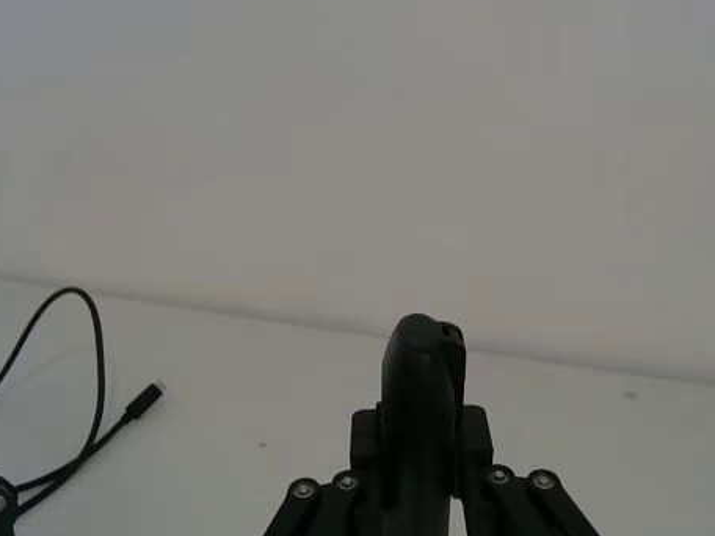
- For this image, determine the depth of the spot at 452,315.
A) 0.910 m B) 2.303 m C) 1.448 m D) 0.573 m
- D
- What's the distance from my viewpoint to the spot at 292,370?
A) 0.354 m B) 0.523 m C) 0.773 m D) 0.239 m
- B
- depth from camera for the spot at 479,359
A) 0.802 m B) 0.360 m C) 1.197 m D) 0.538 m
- D
